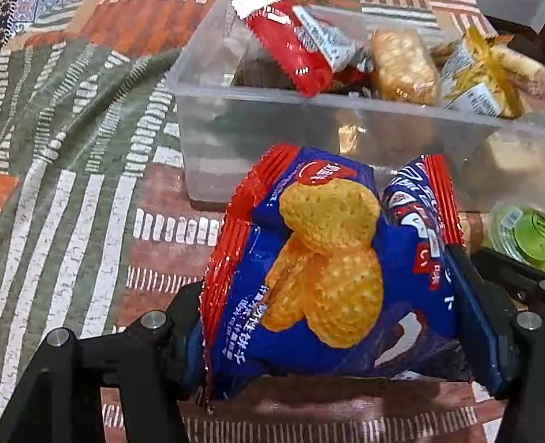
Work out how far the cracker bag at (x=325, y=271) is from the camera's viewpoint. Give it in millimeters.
About 87 mm.
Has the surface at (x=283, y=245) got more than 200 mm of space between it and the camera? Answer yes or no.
No.
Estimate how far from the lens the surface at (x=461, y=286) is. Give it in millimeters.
About 86 mm.
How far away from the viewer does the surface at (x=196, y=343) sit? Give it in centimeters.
About 8.6 cm.
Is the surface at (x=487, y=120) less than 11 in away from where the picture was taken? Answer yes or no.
Yes.
